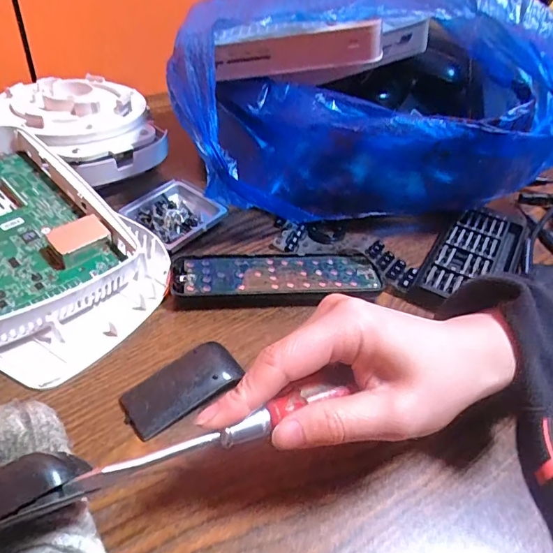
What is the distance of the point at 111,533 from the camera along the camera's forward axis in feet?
0.70

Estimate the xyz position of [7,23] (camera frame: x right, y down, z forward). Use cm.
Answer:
(-28.1, -26.5, 47.6)

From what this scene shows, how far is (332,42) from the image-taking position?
365mm

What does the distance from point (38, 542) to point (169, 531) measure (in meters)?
0.06

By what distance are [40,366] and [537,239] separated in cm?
41.4

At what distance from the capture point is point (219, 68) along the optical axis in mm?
395

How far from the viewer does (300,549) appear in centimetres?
21.5

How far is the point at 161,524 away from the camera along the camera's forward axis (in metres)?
0.22

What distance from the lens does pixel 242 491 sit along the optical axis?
0.23 m

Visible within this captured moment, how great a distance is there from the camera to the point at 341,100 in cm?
37.9

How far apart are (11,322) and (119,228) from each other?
92 mm

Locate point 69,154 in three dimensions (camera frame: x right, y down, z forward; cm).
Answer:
(-17.4, -10.2, 38.2)

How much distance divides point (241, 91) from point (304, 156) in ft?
0.27

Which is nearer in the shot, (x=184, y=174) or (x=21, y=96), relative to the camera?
(x=21, y=96)

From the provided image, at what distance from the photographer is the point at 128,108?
0.43m

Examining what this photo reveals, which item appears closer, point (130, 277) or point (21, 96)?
point (130, 277)

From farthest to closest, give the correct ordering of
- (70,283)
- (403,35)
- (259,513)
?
(403,35) > (70,283) > (259,513)

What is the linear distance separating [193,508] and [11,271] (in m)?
0.19

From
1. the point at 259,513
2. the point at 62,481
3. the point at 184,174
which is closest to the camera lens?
the point at 62,481

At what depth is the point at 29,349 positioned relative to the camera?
0.28m

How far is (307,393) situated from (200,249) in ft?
0.67

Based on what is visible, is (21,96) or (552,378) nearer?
(552,378)

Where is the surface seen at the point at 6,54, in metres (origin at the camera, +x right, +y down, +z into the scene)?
(-0.296, -0.243, 0.499)
